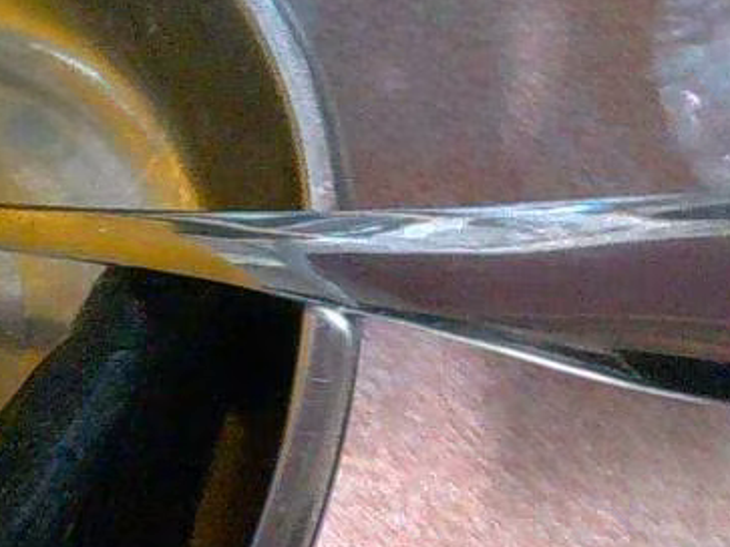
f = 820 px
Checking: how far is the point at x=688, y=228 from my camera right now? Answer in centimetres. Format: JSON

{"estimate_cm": 6.8}

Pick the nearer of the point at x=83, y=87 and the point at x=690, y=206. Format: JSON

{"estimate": "point at x=690, y=206"}

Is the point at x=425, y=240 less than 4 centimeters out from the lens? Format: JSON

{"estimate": false}

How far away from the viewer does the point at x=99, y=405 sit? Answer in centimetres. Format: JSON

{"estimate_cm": 6.8}

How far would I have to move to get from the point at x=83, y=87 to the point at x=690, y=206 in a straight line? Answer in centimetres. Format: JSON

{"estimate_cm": 10.6}

